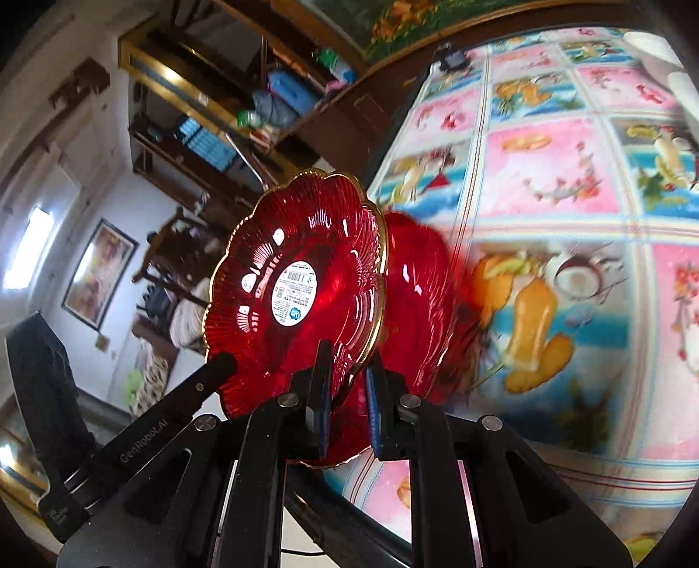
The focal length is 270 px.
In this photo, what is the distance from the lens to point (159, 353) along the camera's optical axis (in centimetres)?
325.7

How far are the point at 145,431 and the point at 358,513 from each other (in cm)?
13.7

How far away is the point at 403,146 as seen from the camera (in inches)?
13.11

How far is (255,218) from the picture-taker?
0.619ft

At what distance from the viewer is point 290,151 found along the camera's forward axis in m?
1.83

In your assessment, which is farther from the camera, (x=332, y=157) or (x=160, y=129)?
(x=160, y=129)

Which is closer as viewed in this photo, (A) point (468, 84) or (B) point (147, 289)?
(A) point (468, 84)

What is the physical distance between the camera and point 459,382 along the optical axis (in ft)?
0.47

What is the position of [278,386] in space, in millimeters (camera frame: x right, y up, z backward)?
(-44, -64, -162)

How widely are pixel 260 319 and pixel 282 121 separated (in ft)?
5.59

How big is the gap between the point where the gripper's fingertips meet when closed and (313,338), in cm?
3.1

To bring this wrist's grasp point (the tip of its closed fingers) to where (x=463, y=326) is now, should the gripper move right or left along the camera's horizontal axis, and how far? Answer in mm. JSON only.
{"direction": "right", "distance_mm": 73}

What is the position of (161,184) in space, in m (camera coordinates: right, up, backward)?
(-3.098, 1.706, -3.523)

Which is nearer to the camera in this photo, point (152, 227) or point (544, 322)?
point (544, 322)

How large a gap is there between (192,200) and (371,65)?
386.6 cm

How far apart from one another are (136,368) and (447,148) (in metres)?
4.92

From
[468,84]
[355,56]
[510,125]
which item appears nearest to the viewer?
[510,125]

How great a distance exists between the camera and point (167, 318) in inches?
136.00

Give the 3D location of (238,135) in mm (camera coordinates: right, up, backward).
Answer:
(-836, 1165, -1736)

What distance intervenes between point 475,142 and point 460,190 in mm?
75

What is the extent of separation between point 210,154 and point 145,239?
179.3 centimetres

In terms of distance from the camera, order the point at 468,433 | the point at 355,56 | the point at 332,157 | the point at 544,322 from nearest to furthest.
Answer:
the point at 468,433, the point at 544,322, the point at 355,56, the point at 332,157

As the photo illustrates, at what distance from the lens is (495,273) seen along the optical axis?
0.16 m

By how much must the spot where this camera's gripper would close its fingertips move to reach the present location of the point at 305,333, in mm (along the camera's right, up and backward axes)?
(-25, 8, -28)

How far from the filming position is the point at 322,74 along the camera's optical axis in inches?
44.67

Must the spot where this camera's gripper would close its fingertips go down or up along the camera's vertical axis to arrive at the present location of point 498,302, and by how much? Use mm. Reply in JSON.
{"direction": "up", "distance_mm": 26}

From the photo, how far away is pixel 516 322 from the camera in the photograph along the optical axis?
0.441 feet
